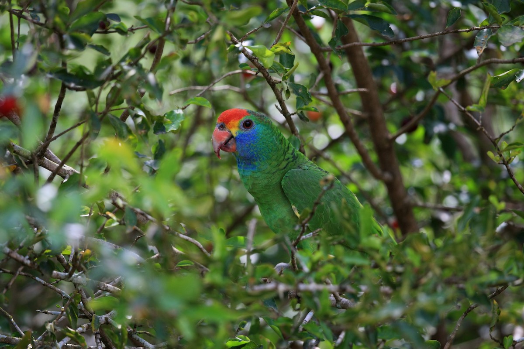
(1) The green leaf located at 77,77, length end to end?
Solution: 6.2 centimetres
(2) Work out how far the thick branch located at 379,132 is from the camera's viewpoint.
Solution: 126.0 centimetres
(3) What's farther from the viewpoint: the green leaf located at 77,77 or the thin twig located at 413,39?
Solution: the thin twig
